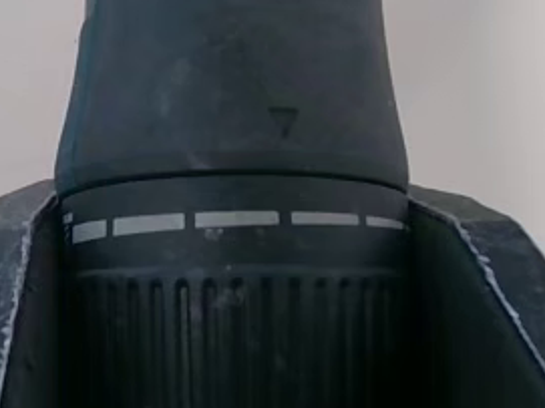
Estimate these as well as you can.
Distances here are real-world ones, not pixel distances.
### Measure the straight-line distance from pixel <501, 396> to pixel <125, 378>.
3.3 cm

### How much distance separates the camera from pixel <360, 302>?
7.8 cm

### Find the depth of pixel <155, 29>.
8.0 cm

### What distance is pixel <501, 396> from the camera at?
7.1 cm

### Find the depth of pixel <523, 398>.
6.8 cm

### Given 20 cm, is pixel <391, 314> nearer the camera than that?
yes

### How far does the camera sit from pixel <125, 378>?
7.6 cm

